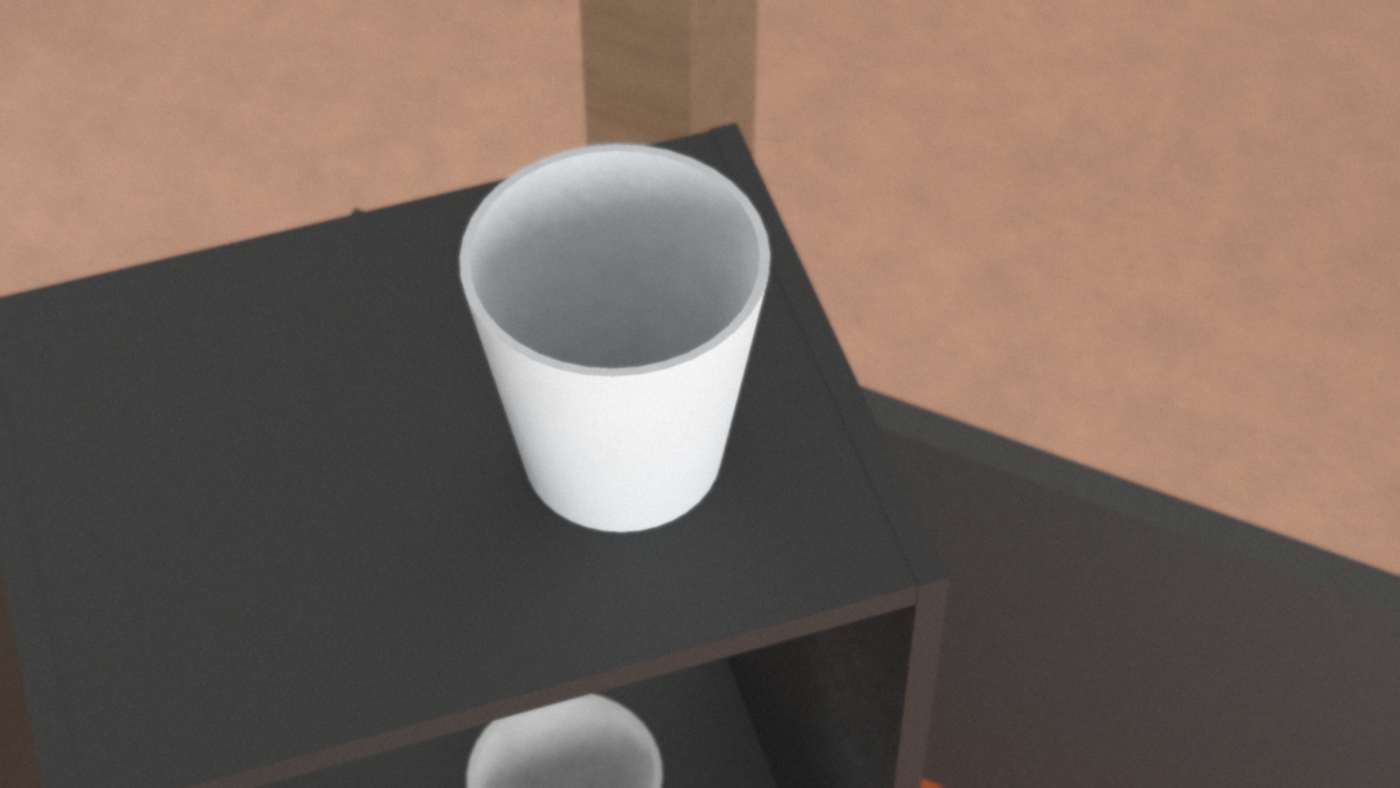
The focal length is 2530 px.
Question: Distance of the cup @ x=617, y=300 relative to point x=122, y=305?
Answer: Around 175 mm.

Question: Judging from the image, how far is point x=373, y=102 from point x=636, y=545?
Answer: Around 2095 mm.

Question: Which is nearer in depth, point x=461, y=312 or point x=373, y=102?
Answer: Point x=461, y=312.

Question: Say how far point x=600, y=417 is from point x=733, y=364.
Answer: Around 43 mm.

